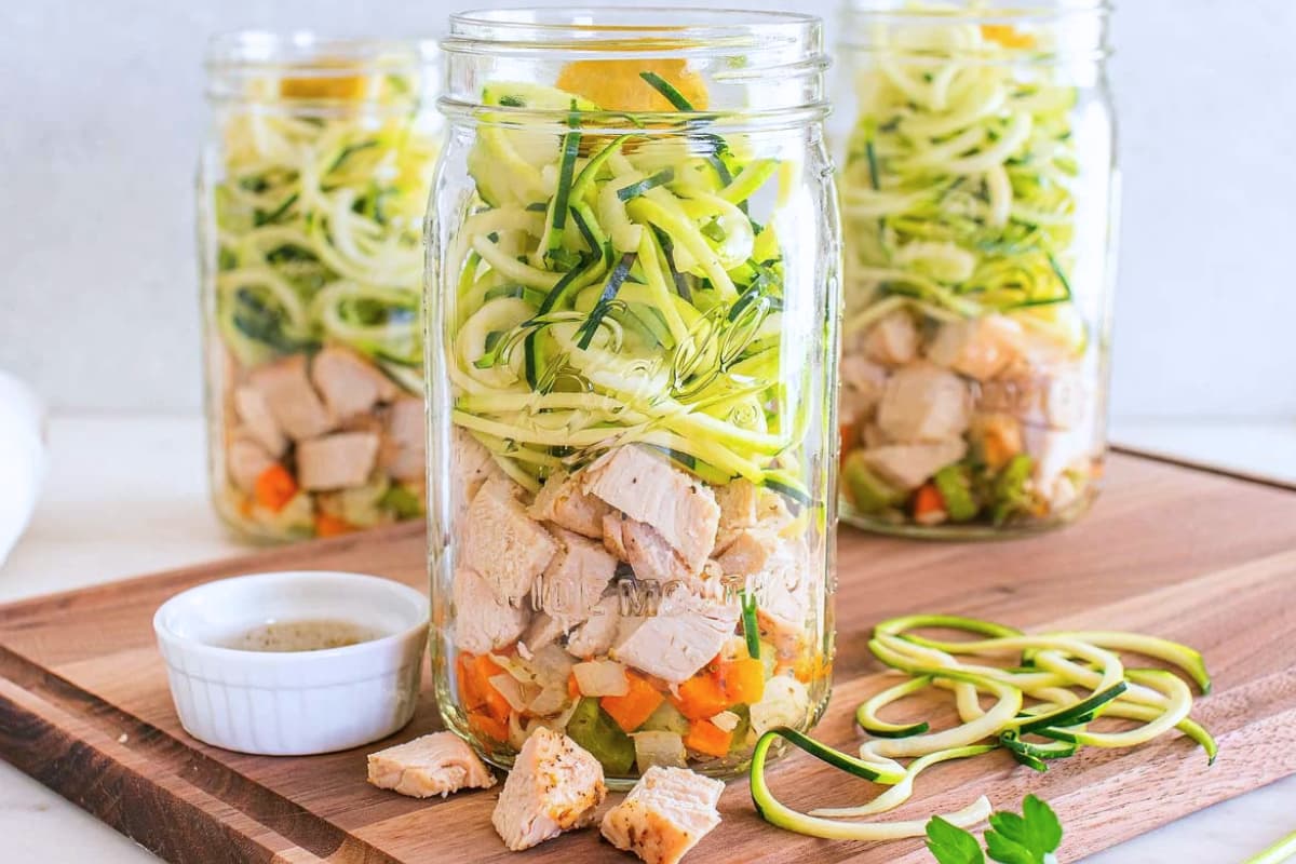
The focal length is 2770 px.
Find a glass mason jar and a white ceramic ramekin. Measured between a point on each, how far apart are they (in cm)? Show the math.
Glass mason jar: at (634, 382), depth ≈ 64.0 cm
White ceramic ramekin: at (293, 677), depth ≈ 67.9 cm
Offset in the image plane ≈ 11.0 cm
Depth offset = 67.9 - 64.0 = 3.9 cm
Distance = sqrt(offset in the image plane^2 + depth offset^2) = sqrt(11.0^2 + 3.9^2) = 11.7 cm
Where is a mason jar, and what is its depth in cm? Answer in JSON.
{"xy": [315, 281], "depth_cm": 87.1}
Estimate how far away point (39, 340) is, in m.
1.108
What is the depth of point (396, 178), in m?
0.878
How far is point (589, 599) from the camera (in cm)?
64.9
